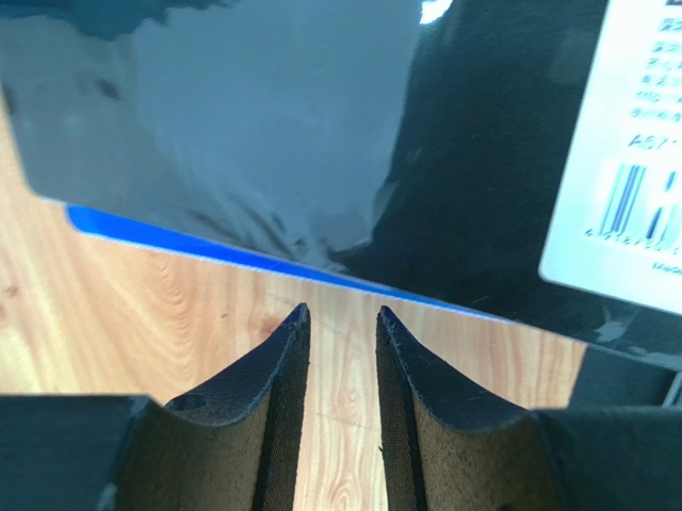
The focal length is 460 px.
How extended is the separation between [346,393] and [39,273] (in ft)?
0.51

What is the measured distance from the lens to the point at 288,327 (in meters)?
0.12

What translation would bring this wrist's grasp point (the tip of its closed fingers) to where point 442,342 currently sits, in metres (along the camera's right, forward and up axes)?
(0.037, 0.020, -0.012)

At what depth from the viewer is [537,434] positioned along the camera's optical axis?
0.03m

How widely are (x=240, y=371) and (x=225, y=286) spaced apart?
3.95 inches

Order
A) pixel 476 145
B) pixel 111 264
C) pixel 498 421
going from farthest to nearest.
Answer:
pixel 111 264 → pixel 476 145 → pixel 498 421

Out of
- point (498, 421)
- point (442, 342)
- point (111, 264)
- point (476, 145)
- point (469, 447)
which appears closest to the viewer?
point (469, 447)

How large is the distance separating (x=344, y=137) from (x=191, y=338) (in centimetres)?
12.4

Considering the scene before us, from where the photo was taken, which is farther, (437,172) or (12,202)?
(12,202)

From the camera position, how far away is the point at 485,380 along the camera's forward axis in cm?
17.1

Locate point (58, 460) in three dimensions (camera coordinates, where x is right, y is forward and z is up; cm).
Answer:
(-1.9, 3.1, -1.4)

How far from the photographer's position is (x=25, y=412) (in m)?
0.03

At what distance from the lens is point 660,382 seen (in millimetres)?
151

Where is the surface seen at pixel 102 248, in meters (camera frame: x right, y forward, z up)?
(-0.103, 0.199, 0.003)

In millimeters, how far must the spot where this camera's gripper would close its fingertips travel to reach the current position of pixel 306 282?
31

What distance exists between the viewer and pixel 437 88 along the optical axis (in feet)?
0.37

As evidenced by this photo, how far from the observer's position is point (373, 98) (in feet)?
0.40

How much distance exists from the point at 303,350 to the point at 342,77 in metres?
0.07

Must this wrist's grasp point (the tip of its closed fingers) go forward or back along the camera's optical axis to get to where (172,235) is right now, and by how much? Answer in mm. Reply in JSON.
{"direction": "forward", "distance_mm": 31}

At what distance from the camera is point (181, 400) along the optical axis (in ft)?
0.24

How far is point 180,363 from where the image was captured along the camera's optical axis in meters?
0.22

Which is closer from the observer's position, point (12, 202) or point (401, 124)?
point (401, 124)

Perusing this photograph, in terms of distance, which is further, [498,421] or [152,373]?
[152,373]

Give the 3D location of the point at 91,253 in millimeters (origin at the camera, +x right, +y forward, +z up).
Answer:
(-110, 203, 1)

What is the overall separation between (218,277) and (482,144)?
0.12 meters

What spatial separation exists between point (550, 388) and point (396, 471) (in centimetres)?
10.0

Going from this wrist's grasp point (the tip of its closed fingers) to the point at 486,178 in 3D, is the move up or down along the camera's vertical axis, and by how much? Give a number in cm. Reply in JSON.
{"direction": "up", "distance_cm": 3.9}
